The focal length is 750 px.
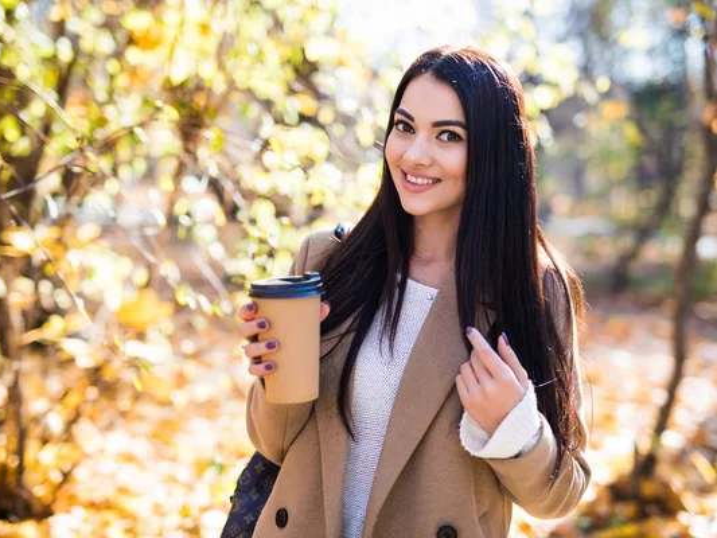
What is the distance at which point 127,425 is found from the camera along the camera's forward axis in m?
4.34

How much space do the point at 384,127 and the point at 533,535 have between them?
1.91 m

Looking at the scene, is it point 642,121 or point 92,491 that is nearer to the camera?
point 92,491

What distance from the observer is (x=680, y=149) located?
11.1 m

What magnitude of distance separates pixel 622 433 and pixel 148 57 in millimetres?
3608

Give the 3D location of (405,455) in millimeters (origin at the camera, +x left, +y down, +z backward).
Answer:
(-99, 391, -1567)

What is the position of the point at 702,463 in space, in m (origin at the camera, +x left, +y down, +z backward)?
(-1.87, 1.05, -4.04)

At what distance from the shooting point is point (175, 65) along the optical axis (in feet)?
8.95

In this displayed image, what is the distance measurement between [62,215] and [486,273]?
1938 mm

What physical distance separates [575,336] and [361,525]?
2.14 ft

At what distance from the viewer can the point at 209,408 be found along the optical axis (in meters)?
4.83

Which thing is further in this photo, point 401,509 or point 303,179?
point 303,179

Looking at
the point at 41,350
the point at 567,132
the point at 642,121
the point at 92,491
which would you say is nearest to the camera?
the point at 92,491

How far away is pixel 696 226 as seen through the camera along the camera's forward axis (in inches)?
142

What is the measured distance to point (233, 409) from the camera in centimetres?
483

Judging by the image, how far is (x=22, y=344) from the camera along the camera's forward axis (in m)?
3.03

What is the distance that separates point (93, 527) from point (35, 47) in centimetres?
187

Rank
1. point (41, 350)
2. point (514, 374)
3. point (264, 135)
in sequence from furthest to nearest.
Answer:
point (41, 350), point (264, 135), point (514, 374)

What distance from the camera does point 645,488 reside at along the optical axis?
3636 millimetres

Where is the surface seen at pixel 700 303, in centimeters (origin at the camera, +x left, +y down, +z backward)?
(-461, 46, -1003)

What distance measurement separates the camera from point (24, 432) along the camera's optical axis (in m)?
2.99

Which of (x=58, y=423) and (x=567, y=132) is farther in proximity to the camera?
(x=567, y=132)

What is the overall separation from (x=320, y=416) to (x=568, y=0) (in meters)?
13.9
